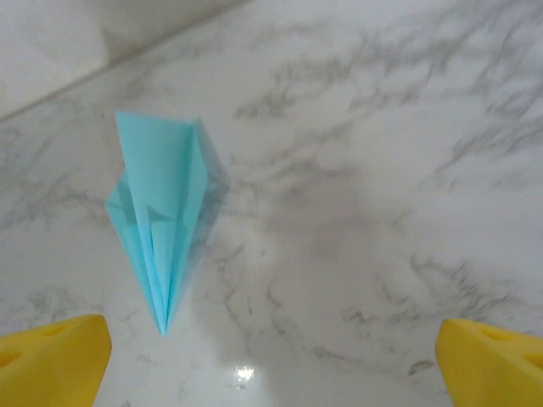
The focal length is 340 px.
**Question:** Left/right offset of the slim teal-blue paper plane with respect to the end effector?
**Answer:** Left by 10.4 centimeters

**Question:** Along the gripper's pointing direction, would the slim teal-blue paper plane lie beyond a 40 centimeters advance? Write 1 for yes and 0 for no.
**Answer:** 0

